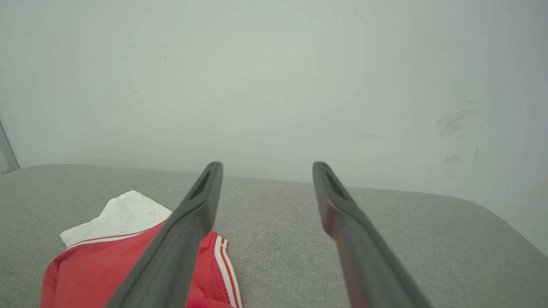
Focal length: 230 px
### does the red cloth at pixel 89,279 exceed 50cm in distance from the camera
no

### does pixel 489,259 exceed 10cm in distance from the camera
yes

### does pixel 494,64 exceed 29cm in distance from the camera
yes

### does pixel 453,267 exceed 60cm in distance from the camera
no

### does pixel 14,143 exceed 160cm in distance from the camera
no

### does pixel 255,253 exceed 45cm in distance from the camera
no

